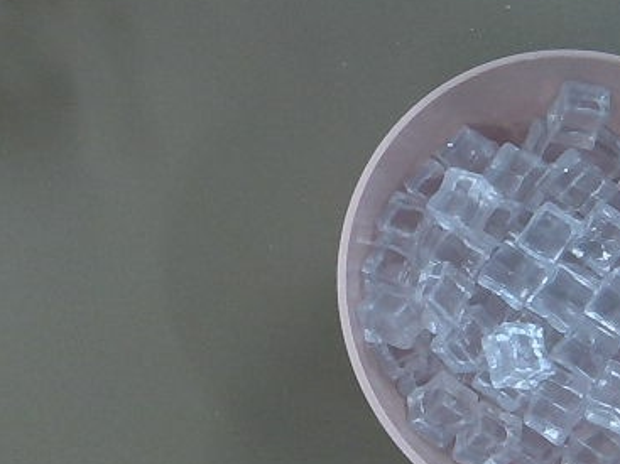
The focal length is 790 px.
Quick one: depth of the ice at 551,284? About 13.6 in.
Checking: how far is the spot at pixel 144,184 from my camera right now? 16.4 in from the camera.
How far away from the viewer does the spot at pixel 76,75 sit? I'd estimate 16.9 in.
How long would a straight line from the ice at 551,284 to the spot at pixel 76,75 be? Best guess: 10.6 in.
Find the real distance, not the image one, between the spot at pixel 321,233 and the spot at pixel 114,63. Roughly 5.8 in in a straight line.
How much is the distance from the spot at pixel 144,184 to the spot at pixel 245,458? Somewhere around 5.9 in.
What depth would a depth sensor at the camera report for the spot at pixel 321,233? Roughly 16.2 in.
